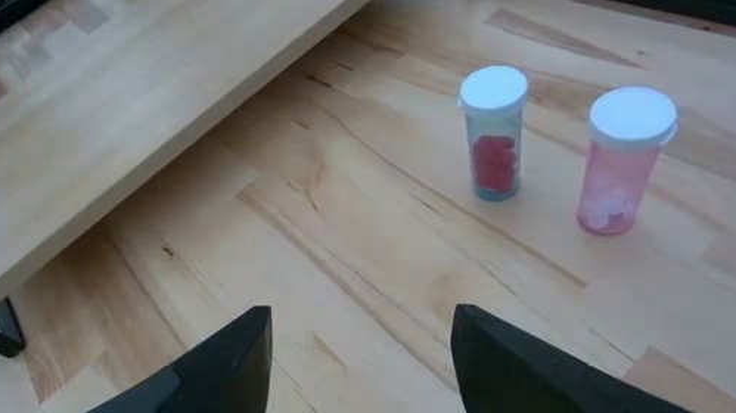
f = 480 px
The fingertips would draw level with the pink bottle located at (633, 114) after a forward move of 8.0 cm.
Measured against the claw, the pink bottle located at (633, 114) lies right.
Relative to where the jaws point in the wrist view, the pink bottle located at (633, 114) is 3.9 cm up.
